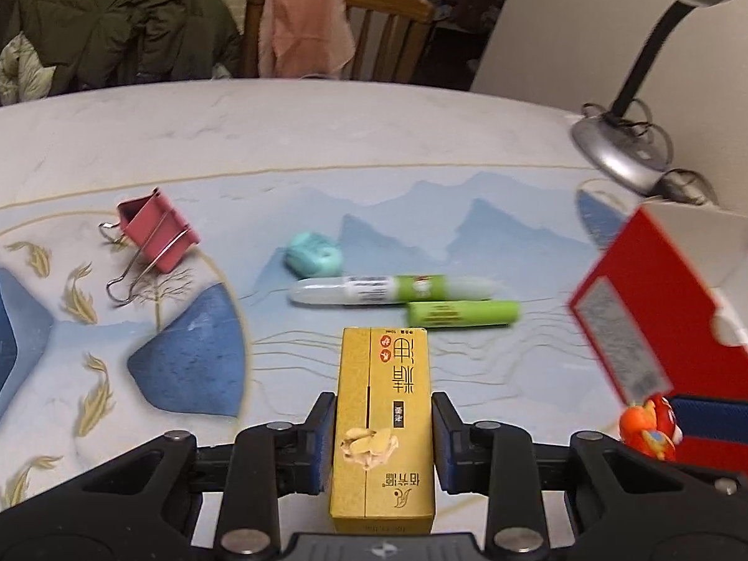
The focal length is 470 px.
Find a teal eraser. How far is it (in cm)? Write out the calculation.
Pixel: (312, 255)
Opposite edges: (285, 255), (342, 255)
Size in pixels = 342 - 285 = 57 px
Actual size ≈ 3.7 cm
Depth = focal length × actual size / size in pixels = 470 × 3.7 / 57 = 30.5 cm
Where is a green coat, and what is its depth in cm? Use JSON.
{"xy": [123, 22], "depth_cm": 82.4}
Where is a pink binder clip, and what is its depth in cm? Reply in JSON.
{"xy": [150, 221], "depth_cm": 24.9}
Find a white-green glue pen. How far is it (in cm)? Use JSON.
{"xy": [337, 289], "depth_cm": 28.9}
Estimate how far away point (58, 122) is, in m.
0.35
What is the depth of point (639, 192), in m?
0.55
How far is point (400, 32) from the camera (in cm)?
107.9
